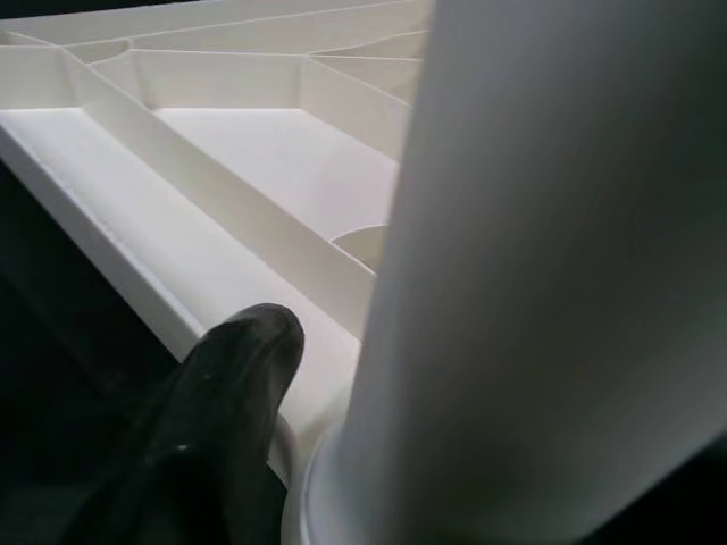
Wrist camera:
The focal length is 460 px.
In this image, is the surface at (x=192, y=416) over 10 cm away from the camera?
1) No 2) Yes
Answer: 1)
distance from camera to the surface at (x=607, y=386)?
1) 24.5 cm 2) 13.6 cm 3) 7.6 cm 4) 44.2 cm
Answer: 3)
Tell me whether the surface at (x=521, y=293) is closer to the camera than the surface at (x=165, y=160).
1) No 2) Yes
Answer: 2)
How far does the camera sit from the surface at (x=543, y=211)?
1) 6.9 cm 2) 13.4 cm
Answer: 1)
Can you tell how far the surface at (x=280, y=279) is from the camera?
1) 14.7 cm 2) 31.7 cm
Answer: 1)
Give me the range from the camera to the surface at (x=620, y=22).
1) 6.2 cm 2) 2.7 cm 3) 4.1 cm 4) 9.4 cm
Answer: 1)
